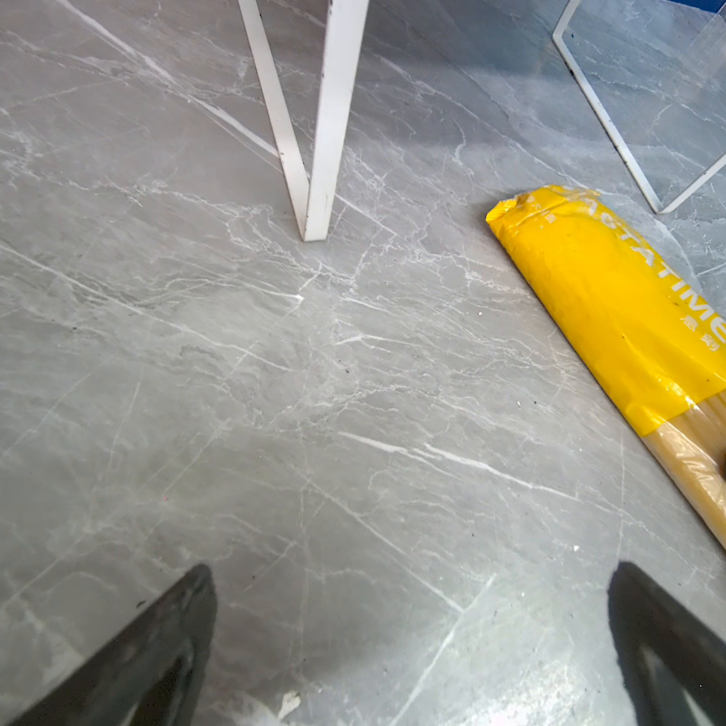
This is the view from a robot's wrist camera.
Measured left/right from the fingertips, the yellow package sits 6.0 in right.
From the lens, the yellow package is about 8.5 in away.
